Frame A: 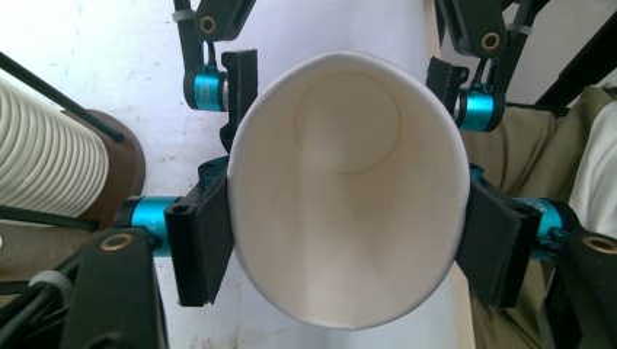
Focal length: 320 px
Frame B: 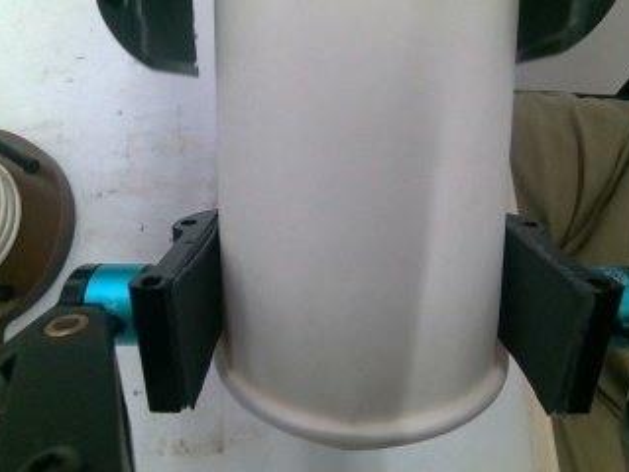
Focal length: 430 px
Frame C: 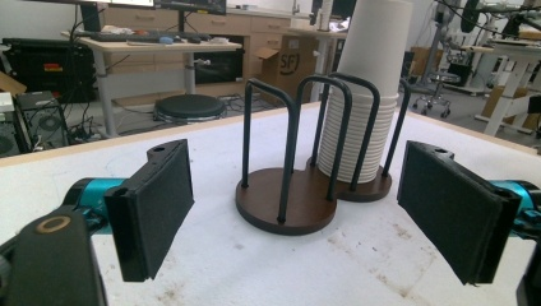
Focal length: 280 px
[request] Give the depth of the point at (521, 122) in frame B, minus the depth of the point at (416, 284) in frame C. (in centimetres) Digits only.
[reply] 10.8
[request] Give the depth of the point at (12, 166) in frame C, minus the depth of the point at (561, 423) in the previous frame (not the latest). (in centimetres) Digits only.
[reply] 4.6
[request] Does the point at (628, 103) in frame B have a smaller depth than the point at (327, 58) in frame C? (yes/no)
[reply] yes
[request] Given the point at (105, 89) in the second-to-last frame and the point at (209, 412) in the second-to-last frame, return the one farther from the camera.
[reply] point at (105, 89) in the second-to-last frame
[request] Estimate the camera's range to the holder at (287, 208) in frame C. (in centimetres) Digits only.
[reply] 27.4
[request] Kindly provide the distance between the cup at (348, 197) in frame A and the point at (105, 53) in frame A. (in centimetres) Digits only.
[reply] 25.9
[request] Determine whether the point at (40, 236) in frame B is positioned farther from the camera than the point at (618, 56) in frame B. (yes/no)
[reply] no
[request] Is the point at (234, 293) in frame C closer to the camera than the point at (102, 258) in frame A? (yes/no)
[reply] no
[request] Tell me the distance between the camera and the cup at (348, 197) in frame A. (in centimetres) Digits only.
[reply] 12.8
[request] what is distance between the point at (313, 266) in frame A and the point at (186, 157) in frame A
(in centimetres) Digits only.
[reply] 17.1
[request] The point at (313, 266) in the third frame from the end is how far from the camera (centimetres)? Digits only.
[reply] 10.0
